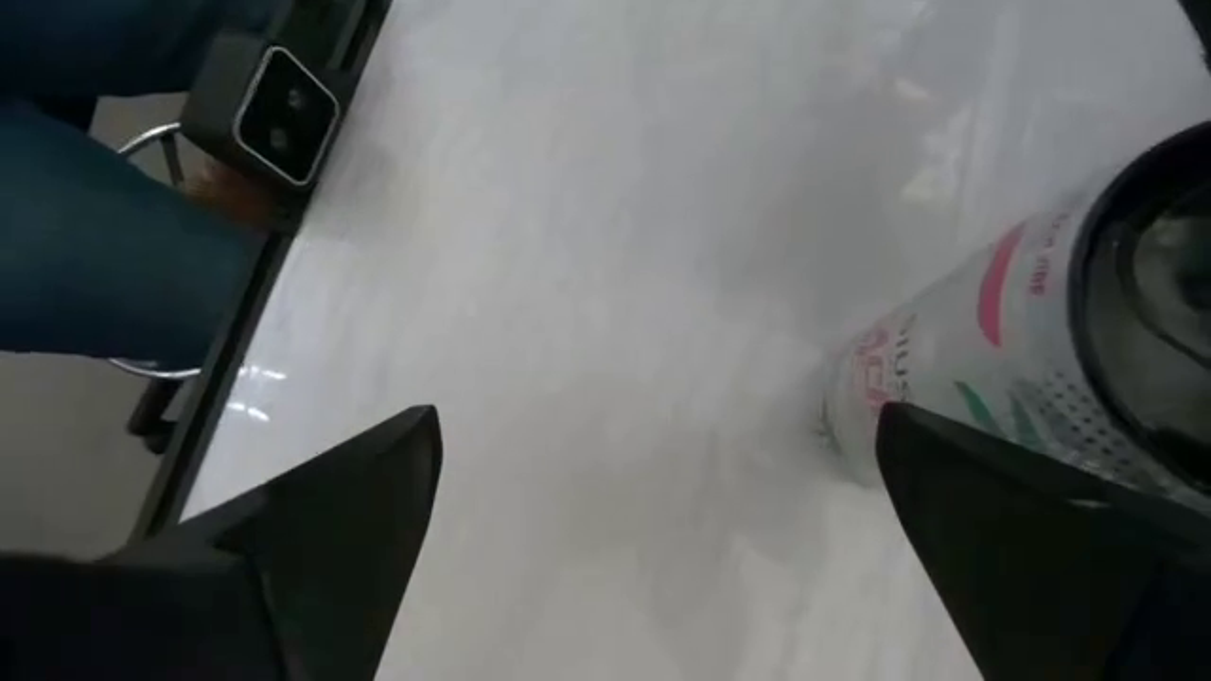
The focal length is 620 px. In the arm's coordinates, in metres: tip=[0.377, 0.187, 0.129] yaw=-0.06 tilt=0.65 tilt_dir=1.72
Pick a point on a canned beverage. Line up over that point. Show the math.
Canned beverage: pixel (1049, 347)
Spot straight below the gripper: (681, 481)
Error right in the picture ≈ 0.057 m
Error up in the picture ≈ 0.011 m
Picture right, in the arm's axes = (cos(yaw), sin(yaw)) = (cos(-0.06), sin(-0.06)) = (0.998, -0.060)
Picture up, in the arm's axes = (-sin(yaw), cos(yaw)) = (0.060, 0.998)
Move = error right * picture right + error up * picture up = 0.057 * (0.998, -0.060) + 0.011 * (0.060, 0.998) = (0.058, 0.008) m
Goal = tip + move = (0.377, 0.187) + (0.058, 0.008) = (0.435, 0.195) m
Distance to move = sqrt(0.058^2 + 0.008^2) = 0.059 m
Lined up before moving (within 0.02 m)? 0.059 >= 0.02, so no
